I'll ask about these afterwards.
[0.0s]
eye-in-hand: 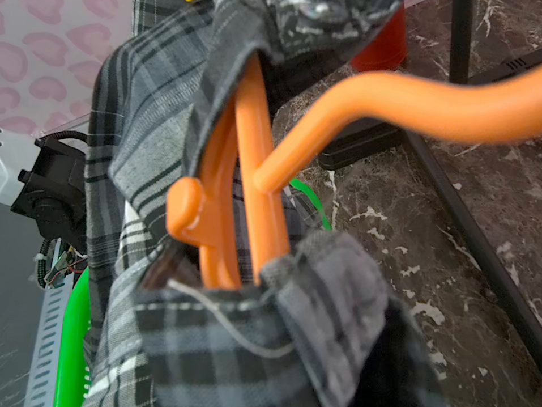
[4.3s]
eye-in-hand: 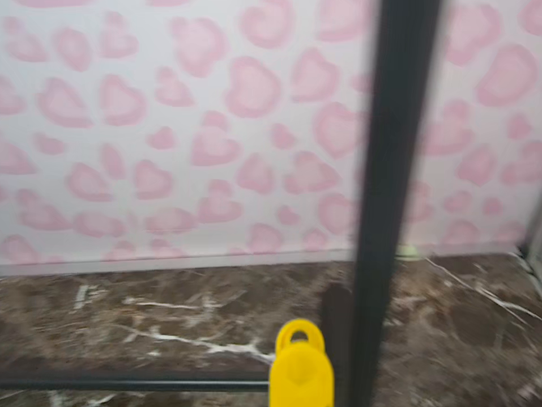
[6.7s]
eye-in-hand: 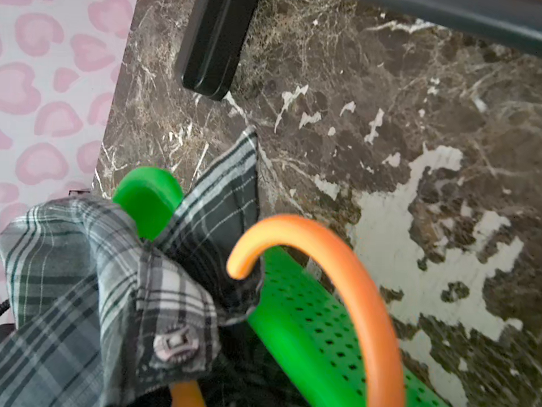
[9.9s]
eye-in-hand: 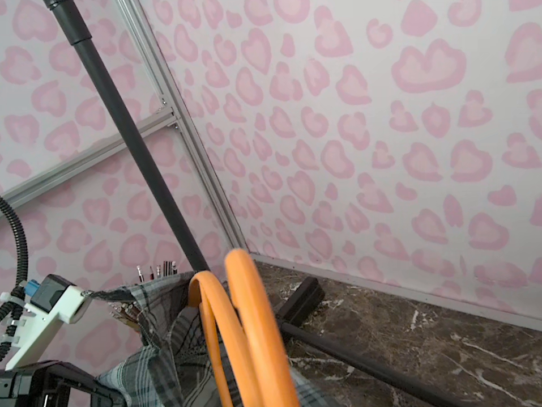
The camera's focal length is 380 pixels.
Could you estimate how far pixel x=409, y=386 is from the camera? Approximately 514 mm.
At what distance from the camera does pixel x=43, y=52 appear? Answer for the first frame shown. The depth is 673 mm.
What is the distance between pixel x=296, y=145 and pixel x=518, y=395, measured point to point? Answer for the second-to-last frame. I'd say 184 mm.
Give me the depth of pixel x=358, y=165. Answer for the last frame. Its depth is about 649 mm.
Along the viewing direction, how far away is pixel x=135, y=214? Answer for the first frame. It's roughly 143 mm from the lens.
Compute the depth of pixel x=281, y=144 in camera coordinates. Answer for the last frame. Roughly 753 mm from the viewpoint.
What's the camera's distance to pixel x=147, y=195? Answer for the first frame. That's 137 mm.
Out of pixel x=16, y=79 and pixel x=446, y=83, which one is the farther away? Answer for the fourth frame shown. It would be pixel x=16, y=79.
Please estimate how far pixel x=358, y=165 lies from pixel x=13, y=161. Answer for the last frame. Around 624 mm, point to point.
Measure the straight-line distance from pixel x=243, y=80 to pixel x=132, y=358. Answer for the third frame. About 249 mm apart.
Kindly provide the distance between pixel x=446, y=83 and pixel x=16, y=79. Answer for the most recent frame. The distance is about 734 mm.
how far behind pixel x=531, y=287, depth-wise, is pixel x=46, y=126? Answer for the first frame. About 421 mm.
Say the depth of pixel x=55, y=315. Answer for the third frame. That's 163 mm.
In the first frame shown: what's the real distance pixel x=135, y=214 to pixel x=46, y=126 Approximately 758 mm.
